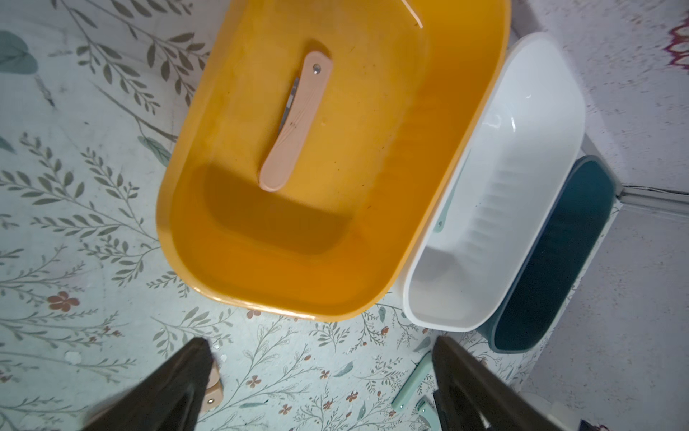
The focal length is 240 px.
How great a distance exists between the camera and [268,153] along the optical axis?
0.180 m

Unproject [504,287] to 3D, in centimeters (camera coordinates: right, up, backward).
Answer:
(19.6, -7.6, -26.7)

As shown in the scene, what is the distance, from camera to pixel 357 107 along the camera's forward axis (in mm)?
197

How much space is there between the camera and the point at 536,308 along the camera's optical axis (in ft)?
1.219

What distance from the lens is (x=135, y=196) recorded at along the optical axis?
0.160 metres

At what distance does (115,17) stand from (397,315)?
1.122 ft

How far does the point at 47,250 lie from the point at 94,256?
23mm

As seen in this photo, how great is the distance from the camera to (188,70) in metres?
0.153

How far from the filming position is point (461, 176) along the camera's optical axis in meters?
0.271

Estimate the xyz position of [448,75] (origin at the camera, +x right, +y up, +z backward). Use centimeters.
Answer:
(9.8, 10.5, -19.5)

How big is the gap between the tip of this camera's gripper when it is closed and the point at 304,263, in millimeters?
121

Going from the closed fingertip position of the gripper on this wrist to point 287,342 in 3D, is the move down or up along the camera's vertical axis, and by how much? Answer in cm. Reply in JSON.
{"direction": "down", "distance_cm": 7.1}

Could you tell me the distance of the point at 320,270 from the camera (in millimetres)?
214

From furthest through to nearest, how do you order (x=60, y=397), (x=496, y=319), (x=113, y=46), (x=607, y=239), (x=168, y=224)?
(x=607, y=239)
(x=496, y=319)
(x=60, y=397)
(x=113, y=46)
(x=168, y=224)

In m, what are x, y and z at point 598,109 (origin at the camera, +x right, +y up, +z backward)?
(0.387, 0.139, -0.344)

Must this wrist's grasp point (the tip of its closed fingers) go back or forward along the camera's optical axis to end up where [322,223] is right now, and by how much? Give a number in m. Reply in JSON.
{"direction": "forward", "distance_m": 0.121}

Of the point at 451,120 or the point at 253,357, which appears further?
the point at 253,357

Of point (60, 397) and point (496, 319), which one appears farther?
point (496, 319)

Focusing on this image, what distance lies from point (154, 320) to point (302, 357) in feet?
0.475

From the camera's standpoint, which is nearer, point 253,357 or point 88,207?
point 88,207

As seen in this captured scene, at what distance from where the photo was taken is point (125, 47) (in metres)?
0.139

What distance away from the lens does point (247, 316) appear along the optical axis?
8.58 inches

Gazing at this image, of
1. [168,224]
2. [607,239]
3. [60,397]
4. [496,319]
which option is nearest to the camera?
[168,224]

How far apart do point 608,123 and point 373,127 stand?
42.1cm

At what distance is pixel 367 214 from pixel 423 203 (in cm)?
5.5

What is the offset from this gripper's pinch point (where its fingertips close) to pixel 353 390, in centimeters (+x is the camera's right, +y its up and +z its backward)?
(3.3, -15.9, -21.1)

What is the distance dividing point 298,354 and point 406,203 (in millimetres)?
184
